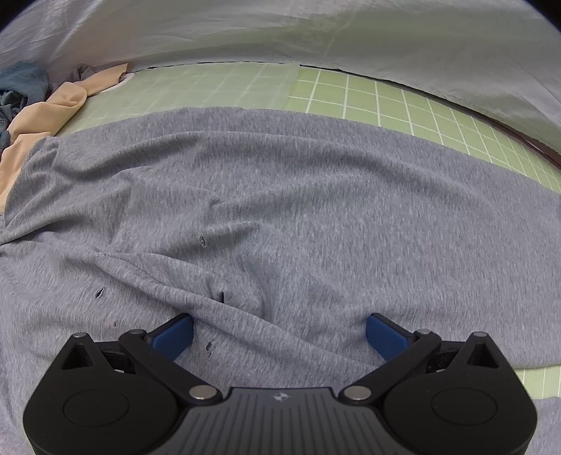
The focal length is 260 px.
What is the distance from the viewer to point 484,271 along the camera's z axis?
0.170 m

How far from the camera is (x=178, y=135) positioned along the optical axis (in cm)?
20.1

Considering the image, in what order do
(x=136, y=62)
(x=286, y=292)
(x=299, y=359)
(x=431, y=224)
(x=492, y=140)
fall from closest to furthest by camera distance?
(x=299, y=359) < (x=286, y=292) < (x=431, y=224) < (x=492, y=140) < (x=136, y=62)

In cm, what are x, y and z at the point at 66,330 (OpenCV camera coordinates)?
(-15.0, 5.5, 13.1)

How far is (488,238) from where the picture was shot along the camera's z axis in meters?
0.184

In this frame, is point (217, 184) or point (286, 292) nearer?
point (286, 292)

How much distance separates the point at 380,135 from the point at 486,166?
13.7cm

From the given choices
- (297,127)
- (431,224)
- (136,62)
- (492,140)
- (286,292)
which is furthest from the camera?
(136,62)

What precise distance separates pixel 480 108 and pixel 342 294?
363 mm

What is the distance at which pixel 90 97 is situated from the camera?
0.305 meters

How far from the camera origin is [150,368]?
0.068 metres

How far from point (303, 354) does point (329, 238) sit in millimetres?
82

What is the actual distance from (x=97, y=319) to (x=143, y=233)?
0.226 feet

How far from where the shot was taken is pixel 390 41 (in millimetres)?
235

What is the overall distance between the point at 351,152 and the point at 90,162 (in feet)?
0.812

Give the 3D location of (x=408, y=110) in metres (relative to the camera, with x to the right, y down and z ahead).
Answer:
(0.160, -0.178, 0.264)

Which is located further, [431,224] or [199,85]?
[199,85]

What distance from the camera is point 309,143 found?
20.1cm

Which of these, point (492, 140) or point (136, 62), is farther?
point (136, 62)

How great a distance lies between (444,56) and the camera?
0.728 ft

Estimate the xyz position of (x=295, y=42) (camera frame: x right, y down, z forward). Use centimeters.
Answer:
(2.0, -28.9, 27.4)

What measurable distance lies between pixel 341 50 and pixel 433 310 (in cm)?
33.8

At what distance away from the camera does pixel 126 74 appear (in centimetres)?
32.3
